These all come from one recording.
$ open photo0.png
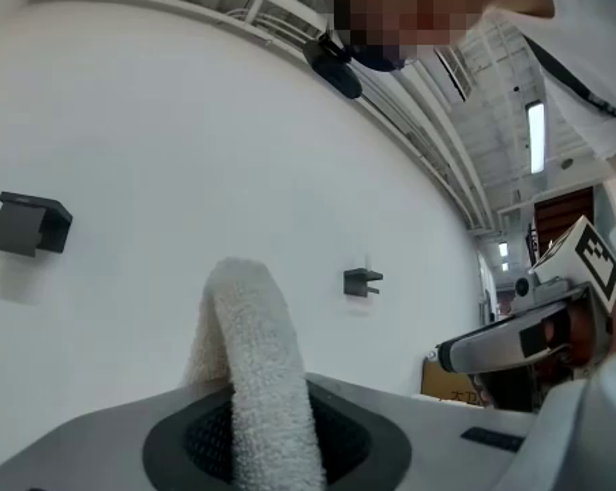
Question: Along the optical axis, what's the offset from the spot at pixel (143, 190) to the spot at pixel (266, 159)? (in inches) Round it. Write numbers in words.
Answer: Fourteen inches.

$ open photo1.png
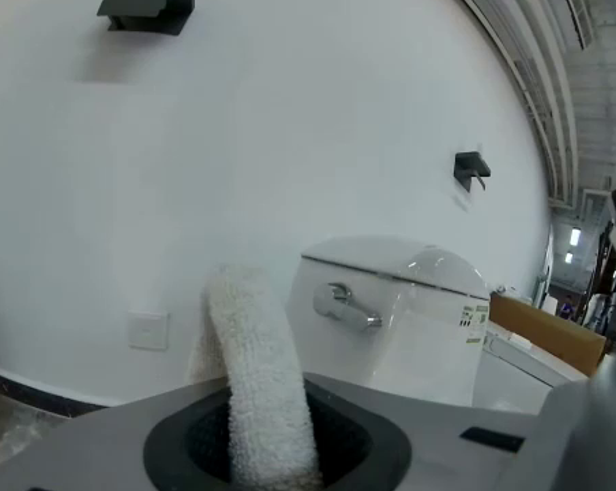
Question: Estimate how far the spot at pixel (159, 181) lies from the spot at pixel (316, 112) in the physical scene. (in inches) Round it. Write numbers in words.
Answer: Sixteen inches.

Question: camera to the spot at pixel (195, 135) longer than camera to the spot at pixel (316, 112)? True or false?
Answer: False.

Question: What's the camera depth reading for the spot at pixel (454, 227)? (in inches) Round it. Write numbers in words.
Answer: Thirty-three inches.

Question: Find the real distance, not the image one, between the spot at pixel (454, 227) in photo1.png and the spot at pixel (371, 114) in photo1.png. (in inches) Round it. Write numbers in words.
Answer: Twenty-four inches.

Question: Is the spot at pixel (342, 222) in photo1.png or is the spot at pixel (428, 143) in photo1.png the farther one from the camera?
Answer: The spot at pixel (428, 143) in photo1.png.

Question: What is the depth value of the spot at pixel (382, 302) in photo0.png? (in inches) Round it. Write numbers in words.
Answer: Forty-three inches.

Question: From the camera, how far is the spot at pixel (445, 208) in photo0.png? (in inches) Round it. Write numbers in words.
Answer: One hundred seven inches.

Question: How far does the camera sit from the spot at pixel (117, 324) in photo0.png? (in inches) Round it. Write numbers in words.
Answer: Fourteen inches.

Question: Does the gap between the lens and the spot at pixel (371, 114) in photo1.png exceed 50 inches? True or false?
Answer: False.

